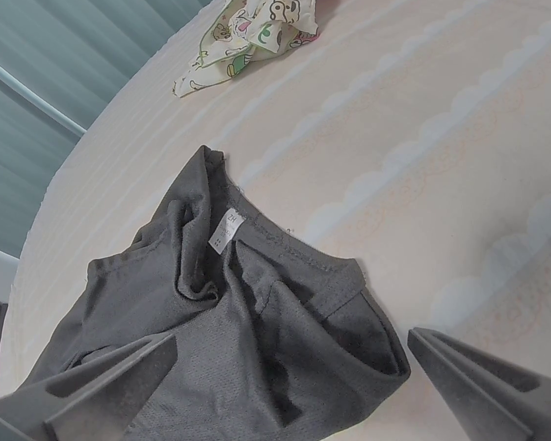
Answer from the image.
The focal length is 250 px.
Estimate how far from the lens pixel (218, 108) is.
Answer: 279mm
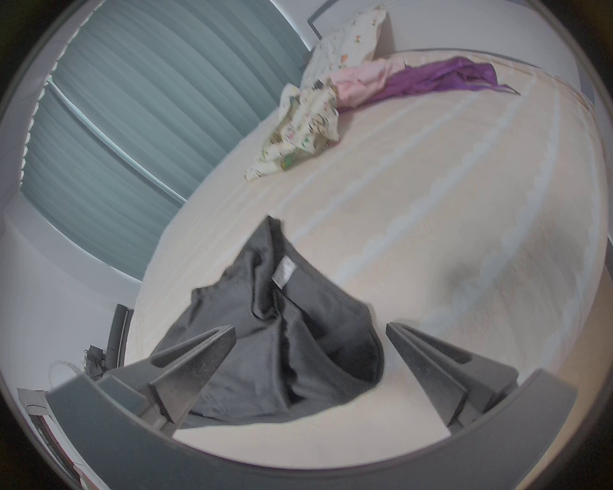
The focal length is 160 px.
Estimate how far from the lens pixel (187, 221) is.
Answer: 657mm
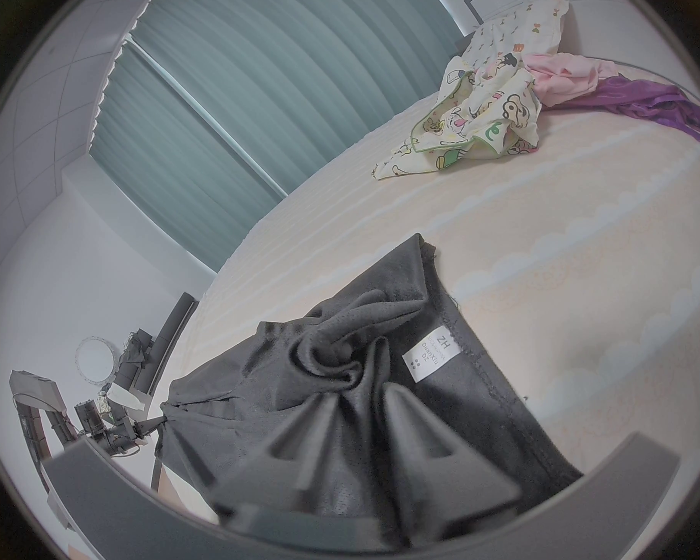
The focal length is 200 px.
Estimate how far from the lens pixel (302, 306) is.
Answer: 220mm
